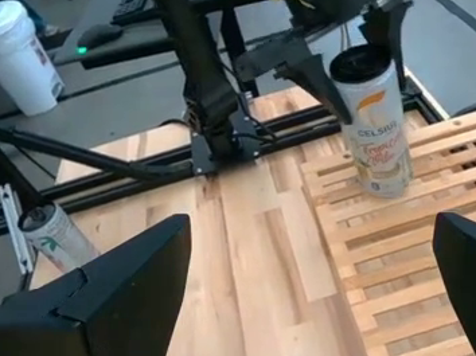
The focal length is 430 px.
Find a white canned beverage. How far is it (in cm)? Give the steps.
Pixel: (378, 130)
Edge pixels: (341, 128), (403, 116)
Span in pixels = √((403 − 341)² + (128 − 116)²) = 63 px
Real span ≈ 5.8 cm
Depth = focal length × real span ÷ span in pixels = 430 × 5.8 ÷ 63 = 39.6 cm
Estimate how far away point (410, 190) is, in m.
0.463
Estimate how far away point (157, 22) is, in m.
1.181
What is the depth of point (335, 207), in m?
0.470
